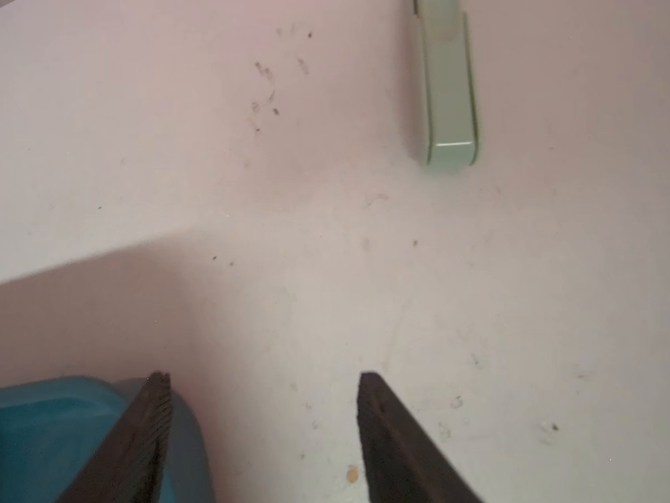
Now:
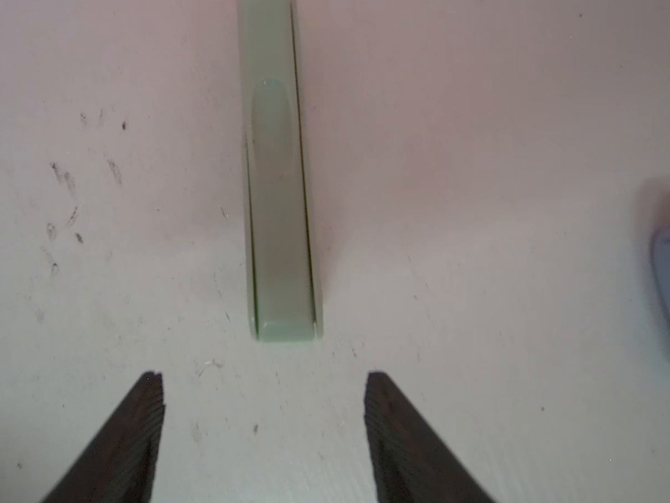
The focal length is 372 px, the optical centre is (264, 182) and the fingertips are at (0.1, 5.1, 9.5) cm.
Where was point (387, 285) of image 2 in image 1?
[527, 140]
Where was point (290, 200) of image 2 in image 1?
[458, 59]
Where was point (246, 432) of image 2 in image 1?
[407, 246]
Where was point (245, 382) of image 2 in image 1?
[406, 210]
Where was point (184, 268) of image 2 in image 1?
[357, 130]
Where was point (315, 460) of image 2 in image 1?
[465, 266]
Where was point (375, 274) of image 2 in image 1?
[516, 132]
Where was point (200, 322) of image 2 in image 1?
[369, 168]
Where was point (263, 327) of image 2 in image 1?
[435, 147]
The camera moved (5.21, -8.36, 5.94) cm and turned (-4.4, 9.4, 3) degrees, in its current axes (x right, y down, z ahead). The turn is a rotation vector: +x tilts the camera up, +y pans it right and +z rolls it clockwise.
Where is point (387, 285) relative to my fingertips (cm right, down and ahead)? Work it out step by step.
Same point in image 1: (527, 140)
Lens distortion: small
Without the rotation = (527, 140) rotated by (4.4, -9.4, -3) degrees = (444, 105)
Parallax in y = 105 - 285 = -180 px
Pixels from centre = 105 - 182 = -77 px
Depth = (focal length * move down - pixels from centre * move ahead) / parallax = (372 * (-8.36) - (-77) * 5.94) / (-180) = (-3109.92 - (-457.38)) / (-180) = -2652.54 / (-180) = 14.7 cm
Right of the camera ~ 4.9 cm
Down from the camera ~ 3.8 cm
Offset = (right, down, depth) - fingertips = (4.9, 3.8, 14.7) - (0.1, 5.1, 9.5) = (4.8, -1.3, 5.2) cm
Between the fingers? no
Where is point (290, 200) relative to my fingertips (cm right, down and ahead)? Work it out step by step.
Same point in image 1: (458, 59)
Lens distortion: small
Without the rotation = (458, 59) rotated by (4.4, -9.4, -3) degrees = (383, 28)
Parallax in y = 28 - 200 = -172 px
Pixels from centre = 28 - 182 = -154 px
Depth = (focal length * move down - pixels from centre * move ahead) / parallax = (372 * (-8.36) - (-154) * 5.94) / (-172) = (-3109.92 - (-914.76)) / (-172) = -2195.16 / (-172) = 12.8 cm
Right of the camera = (x - centre x) * depth / focal length = (290 - 264) * 12.8 / 372 = 0.9 cm
Down from the camera = (y - centre y) * depth / focal length = (200 - 182) * 12.8 / 372 = 0.6 cm
Offset = (right, down, depth) - fingertips = (0.9, 0.6, 12.8) - (0.1, 5.1, 9.5) = (0.8, -4.5, 3.3) cm
Between the fingers? no
